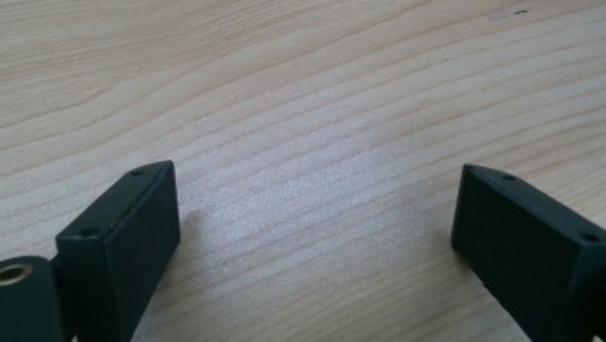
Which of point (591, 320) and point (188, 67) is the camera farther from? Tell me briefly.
Point (188, 67).
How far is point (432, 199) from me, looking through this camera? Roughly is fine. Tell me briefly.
I'd say 116 mm.
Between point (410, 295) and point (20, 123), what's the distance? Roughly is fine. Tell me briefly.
132 mm
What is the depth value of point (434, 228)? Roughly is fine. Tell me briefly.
Point (434, 228) sits about 113 mm away.
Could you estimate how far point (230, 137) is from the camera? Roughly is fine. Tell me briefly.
Somewhere near 121 mm.
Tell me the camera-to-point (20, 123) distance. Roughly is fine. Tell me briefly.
Somewhere near 119 mm.
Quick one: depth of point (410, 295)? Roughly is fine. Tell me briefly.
104 mm, roughly.
